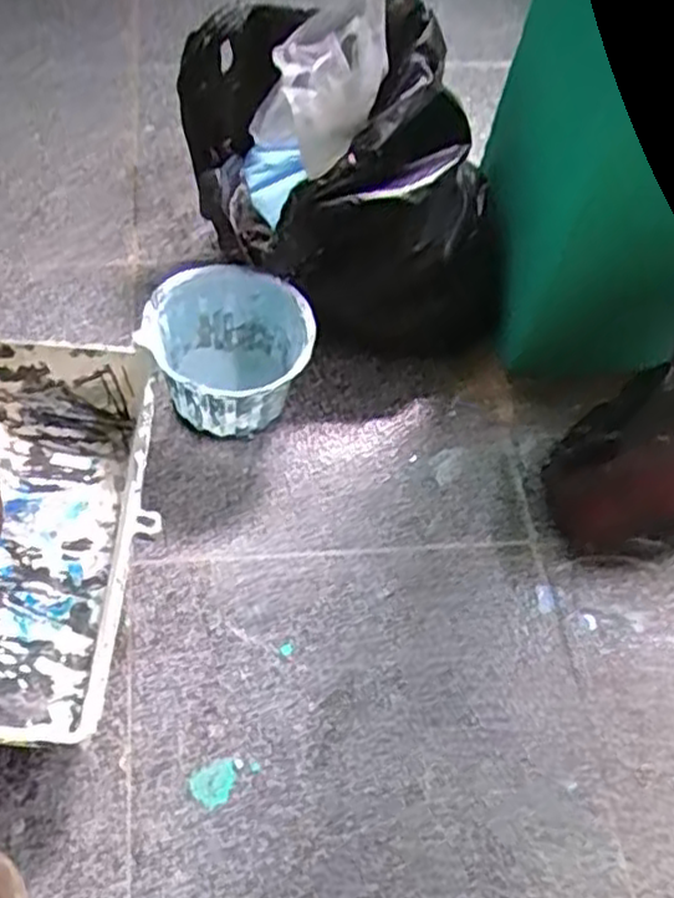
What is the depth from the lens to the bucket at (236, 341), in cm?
63.2
